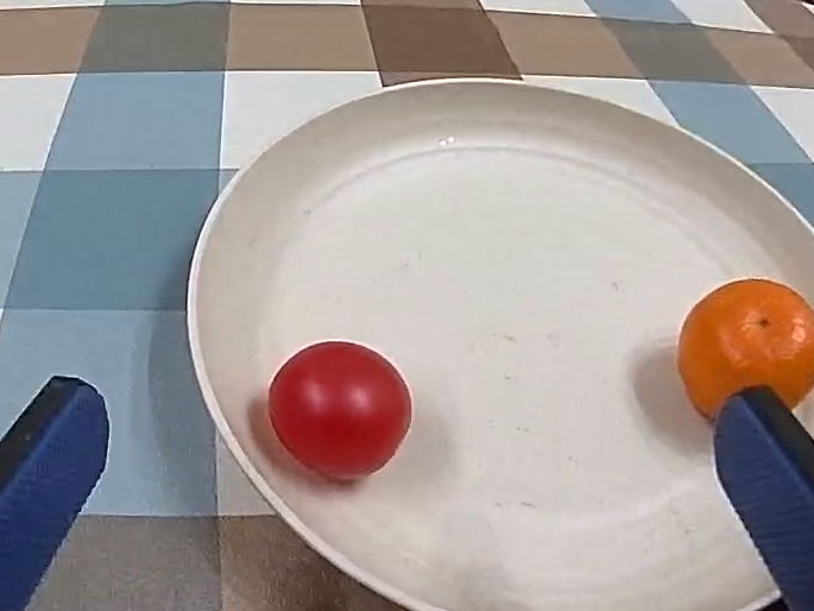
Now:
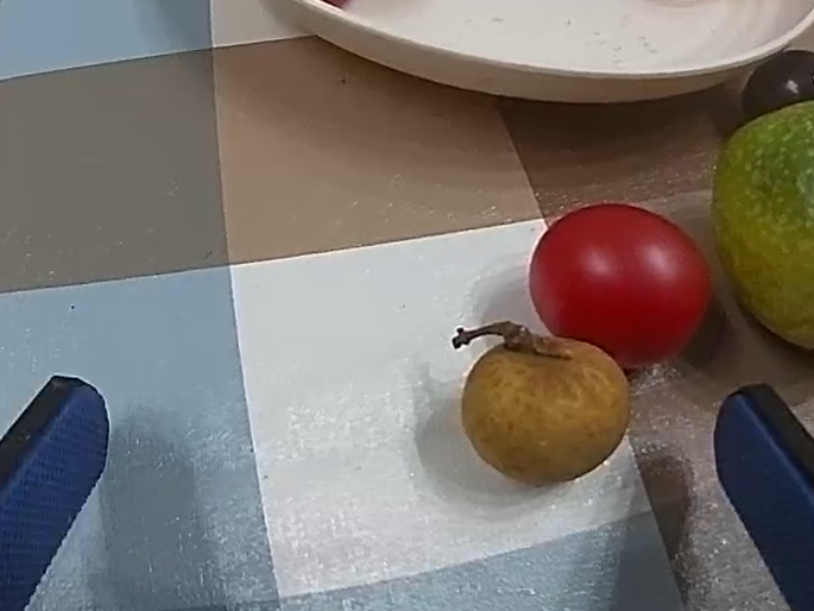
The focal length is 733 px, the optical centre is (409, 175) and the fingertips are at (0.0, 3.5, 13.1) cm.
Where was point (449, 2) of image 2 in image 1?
[477, 478]
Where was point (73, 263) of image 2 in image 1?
out of view
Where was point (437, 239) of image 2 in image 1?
out of view
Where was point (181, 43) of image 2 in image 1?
[183, 503]
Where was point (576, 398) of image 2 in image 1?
out of view
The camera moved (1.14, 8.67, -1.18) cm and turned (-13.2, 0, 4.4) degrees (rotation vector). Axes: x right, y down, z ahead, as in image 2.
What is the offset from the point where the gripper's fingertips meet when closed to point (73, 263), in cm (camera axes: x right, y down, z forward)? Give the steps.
Match in image 1: out of view, so can't triangulate
Estimated depth ≈ 15.3 cm
Right of the camera ≈ -7.6 cm
Down from the camera ≈ 2.0 cm
Offset = (right, down, depth) − fingertips = (-7.6, 2.0, 15.3) − (0.0, 3.5, 13.1) = (-7.6, -1.5, 2.2) cm
Between the fingers? no
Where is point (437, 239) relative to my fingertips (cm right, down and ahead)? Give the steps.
Match in image 1: out of view, so can't triangulate
Estimated depth ≈ 16.5 cm
Right of the camera = (x − centre x) × depth ÷ focal length = (437 − 409) × 16.5 ÷ 733 = 0.6 cm
Down from the camera = (y − centre y) × depth ÷ focal length = (239 − 175) × 16.5 ÷ 733 = 1.4 cm
Offset = (right, down, depth) − fingertips = (0.6, 1.4, 16.5) − (0.0, 3.5, 13.1) = (0.6, -2.1, 3.4) cm
Between the fingers? no
